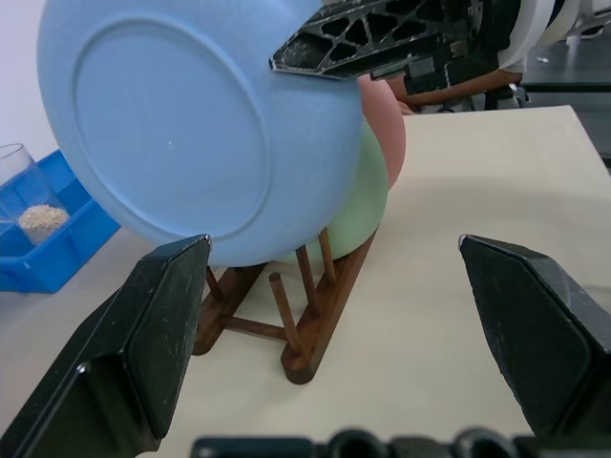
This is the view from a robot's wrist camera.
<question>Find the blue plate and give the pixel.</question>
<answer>x=190, y=133</answer>
